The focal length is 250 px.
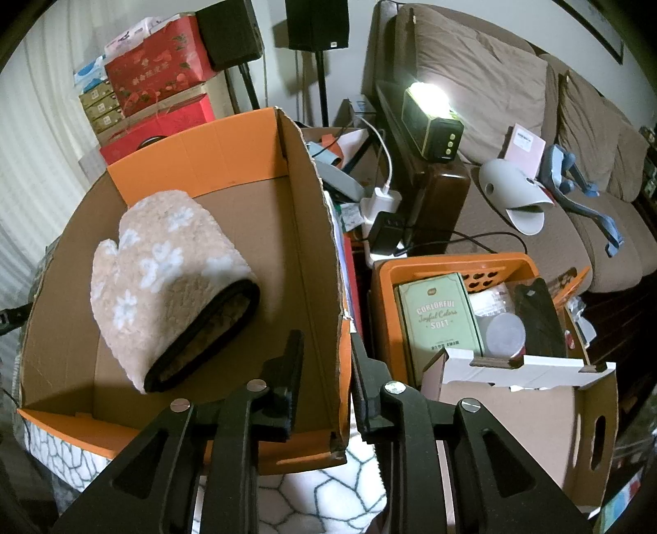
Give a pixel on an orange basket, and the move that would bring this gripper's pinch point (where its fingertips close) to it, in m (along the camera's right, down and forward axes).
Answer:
[451,267], offset (0.160, -0.043, 0.156)

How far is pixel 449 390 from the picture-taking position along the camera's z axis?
0.652ft

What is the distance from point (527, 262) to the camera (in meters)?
0.272

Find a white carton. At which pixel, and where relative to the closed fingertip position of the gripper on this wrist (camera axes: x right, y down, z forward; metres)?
[513, 394], offset (0.196, 0.089, 0.054)

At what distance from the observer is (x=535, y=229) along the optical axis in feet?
1.487

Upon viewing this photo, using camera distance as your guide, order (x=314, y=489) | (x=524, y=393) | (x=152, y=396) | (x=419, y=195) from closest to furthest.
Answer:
(x=314, y=489), (x=152, y=396), (x=524, y=393), (x=419, y=195)

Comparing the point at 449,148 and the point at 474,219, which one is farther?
the point at 474,219

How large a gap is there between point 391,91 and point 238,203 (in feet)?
2.032

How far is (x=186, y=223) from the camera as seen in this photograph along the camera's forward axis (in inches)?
8.02

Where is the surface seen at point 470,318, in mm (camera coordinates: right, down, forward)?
(159, 49, 235)

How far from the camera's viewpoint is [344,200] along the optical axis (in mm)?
534

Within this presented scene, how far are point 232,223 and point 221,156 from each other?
84 mm

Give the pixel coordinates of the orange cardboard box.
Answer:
[320, 255]

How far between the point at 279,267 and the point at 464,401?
0.588 ft

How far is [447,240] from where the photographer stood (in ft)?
1.340

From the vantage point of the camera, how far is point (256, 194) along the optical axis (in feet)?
0.906

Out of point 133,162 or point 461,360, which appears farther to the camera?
point 133,162

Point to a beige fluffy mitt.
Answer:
(172,279)

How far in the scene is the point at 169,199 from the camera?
0.741ft

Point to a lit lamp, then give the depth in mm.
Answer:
(431, 119), 285 mm

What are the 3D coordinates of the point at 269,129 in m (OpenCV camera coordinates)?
(-0.057, -0.157, 0.241)

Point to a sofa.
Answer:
[575,205]

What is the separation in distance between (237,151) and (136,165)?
0.132m
